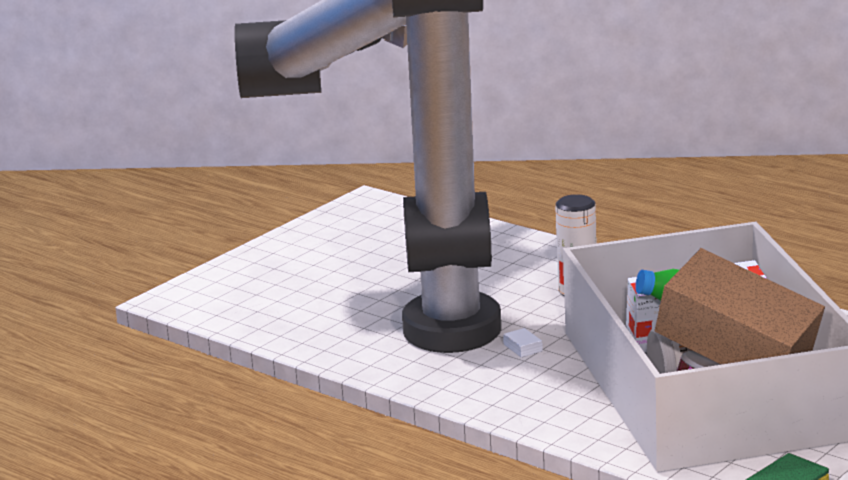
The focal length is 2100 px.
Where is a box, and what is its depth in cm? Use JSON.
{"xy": [735, 312], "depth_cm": 241.3}
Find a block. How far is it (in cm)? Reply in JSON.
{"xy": [522, 342], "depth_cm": 268.0}
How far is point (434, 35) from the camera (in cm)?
249.7
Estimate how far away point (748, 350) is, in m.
2.416
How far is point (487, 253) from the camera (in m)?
2.664
